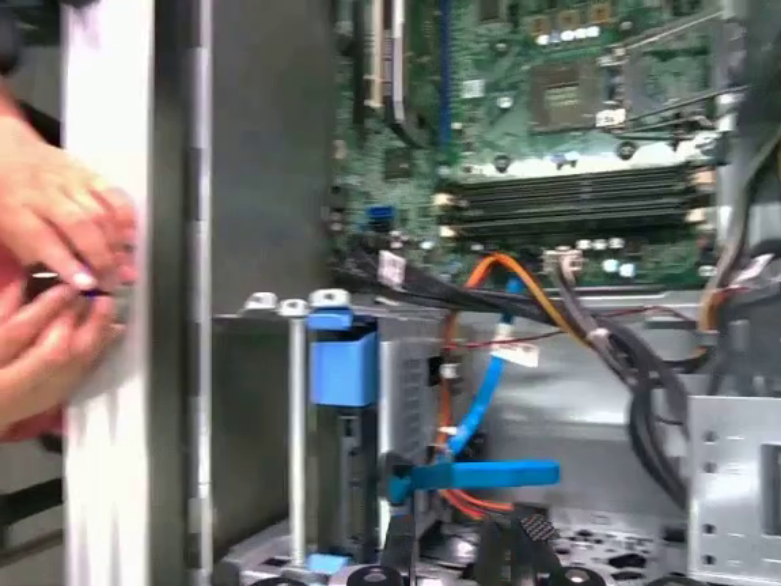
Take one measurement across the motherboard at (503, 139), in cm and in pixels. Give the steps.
Real size: about 23.8 cm
Edges: (337, 135), (707, 145)
Size in pixels = sqrt((707 - 337)^2 + (145 - 135)^2) = 370 px
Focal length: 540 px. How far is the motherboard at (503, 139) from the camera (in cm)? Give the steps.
Distance from the camera = focal length * real size / size in pixels = 540 * 23.8 / 370 = 34.7 cm
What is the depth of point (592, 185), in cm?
32.2
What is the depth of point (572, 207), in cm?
32.2
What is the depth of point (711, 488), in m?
0.174
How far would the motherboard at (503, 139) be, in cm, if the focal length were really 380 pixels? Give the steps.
Distance from the camera = focal length * real size / size in pixels = 380 * 23.8 / 370 = 24.4 cm
